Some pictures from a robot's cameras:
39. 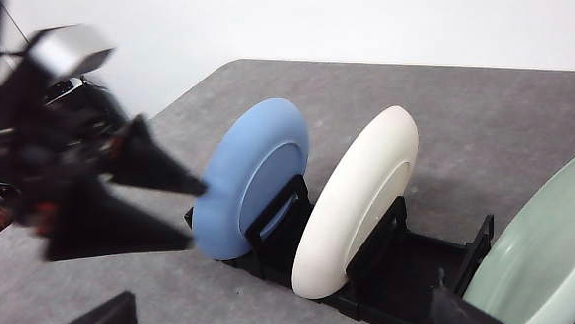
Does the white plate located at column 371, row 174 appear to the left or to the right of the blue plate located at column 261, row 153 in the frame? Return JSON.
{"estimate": "right"}
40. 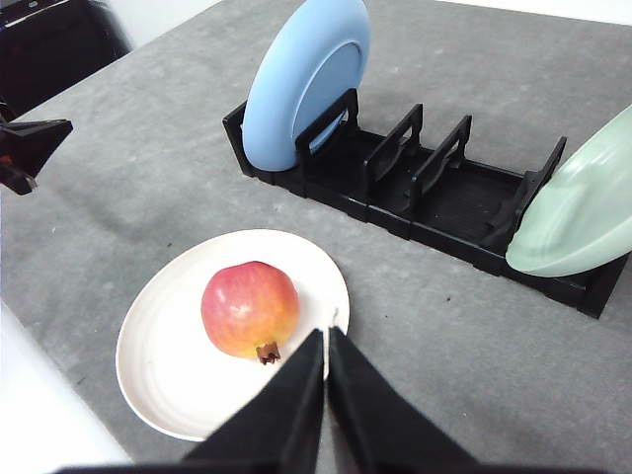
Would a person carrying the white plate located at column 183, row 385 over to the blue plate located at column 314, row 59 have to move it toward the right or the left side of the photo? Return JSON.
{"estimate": "right"}
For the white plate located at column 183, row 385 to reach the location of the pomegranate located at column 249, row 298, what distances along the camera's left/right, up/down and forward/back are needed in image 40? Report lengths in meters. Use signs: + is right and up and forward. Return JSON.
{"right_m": 0.059, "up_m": 0.075, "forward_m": -0.027}
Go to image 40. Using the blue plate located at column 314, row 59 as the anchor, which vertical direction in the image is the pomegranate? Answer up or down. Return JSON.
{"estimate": "down"}
